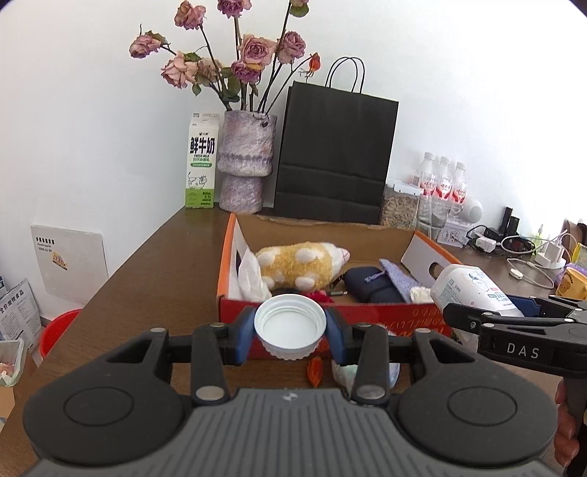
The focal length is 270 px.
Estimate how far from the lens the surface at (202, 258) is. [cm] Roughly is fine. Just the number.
42

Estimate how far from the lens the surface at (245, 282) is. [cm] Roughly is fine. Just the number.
27

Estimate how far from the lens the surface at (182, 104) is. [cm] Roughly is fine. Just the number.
62

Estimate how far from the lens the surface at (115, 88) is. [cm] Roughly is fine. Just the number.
58

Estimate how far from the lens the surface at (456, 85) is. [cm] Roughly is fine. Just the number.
60

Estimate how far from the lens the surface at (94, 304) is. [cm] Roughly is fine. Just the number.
26

